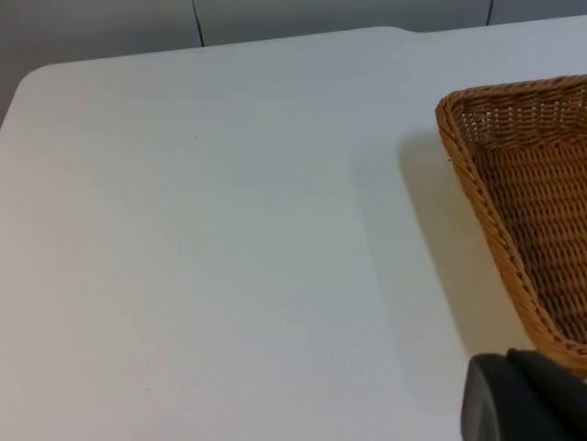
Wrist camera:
[request] How far into the scene is the surface at (7, 412), counting from the camera?
[reply] 42.9cm
[request] Could you tell me how far apart the surface at (7, 412) and the surface at (437, 313) really are?
[reply] 34.0cm
[request] So how far away from us is the surface at (413, 399) in this picture?
[reply] 40.8cm
[request] Say the depth of the surface at (364, 380).
[reply] 42.0cm
